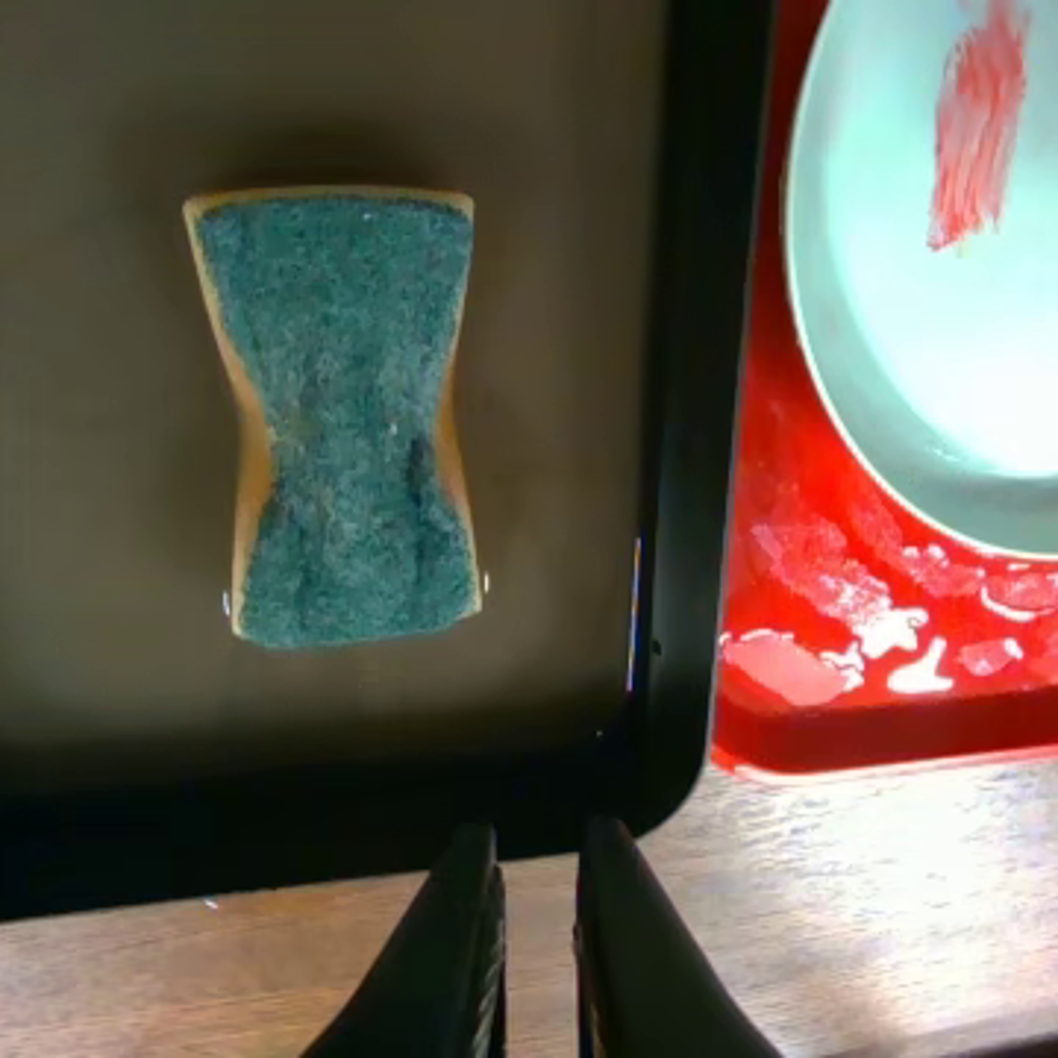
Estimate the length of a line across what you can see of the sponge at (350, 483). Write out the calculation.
Real span ≈ 9.0 cm
Edge pixels: (328, 190), (362, 642)
Apparent span = √((362 - 328)² + (642 - 190)²) = 453 px
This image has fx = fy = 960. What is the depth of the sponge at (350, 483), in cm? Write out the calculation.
Distance = focal length × real span / apparent span = 960 × 9.0 / 453 = 19.1 cm
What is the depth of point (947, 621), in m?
0.27
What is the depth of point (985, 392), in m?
0.25
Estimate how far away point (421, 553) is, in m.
0.20
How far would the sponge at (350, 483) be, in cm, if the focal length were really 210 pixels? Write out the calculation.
Distance = focal length × real span / apparent span = 210 × 9.0 / 453 = 4.2 cm
